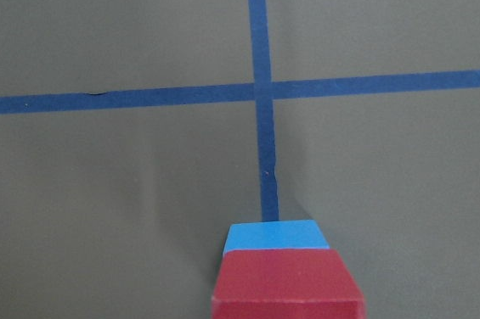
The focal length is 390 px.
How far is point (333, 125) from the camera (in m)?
0.226
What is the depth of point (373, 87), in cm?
22.5
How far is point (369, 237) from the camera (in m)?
0.226
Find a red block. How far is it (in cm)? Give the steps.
Position in the image: (265, 285)
Endpoints: (216, 285), (356, 285)
Apparent span = 356 - 216 = 140 px
True span: about 5.1 cm
Depth = focal length * true span / apparent span = 390 * 5.1 / 140 = 14.2 cm
